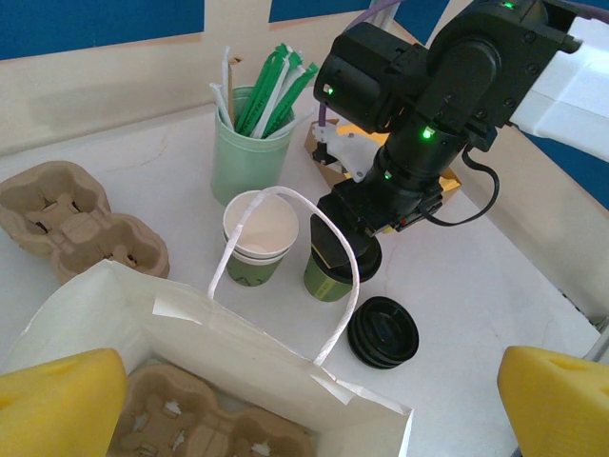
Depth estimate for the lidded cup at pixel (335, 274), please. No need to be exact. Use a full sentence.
From the viewpoint of this photo, the lidded cup at pixel (335, 274) is 17 in away.

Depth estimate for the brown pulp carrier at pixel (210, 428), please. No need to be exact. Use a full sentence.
From the viewpoint of this photo, the brown pulp carrier at pixel (210, 428) is 15 in away.

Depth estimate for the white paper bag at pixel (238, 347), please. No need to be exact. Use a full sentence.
From the viewpoint of this photo, the white paper bag at pixel (238, 347) is 11 in away.

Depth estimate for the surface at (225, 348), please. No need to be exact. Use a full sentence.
From the viewpoint of this photo, the surface at (225, 348) is 12 in away.

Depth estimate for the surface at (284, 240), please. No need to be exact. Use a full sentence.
From the viewpoint of this photo, the surface at (284, 240) is 17 in away.

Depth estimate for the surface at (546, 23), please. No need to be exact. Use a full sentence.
From the viewpoint of this photo, the surface at (546, 23) is 9 in away.

